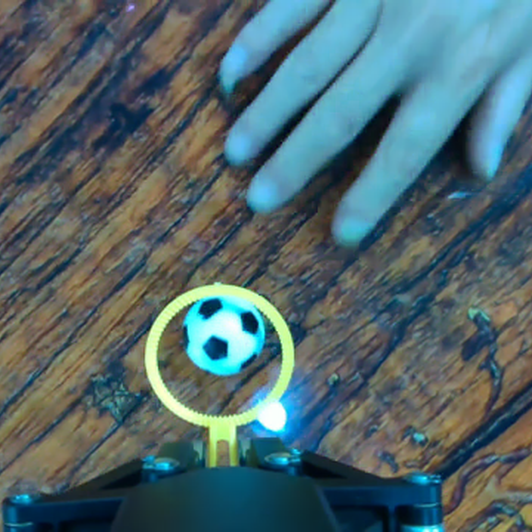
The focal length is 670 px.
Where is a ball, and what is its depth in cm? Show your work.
Pixel: (225, 327)
Edge pixels: (185, 336), (263, 336)
Size in pixels = 263 - 185 = 78 px
True size ≈ 3.2 cm
Depth = focal length · true size / size in pixels = 670 · 3.2 / 78 = 27.5 cm
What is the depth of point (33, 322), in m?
0.296
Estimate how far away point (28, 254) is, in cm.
29.3
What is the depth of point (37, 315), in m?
0.296
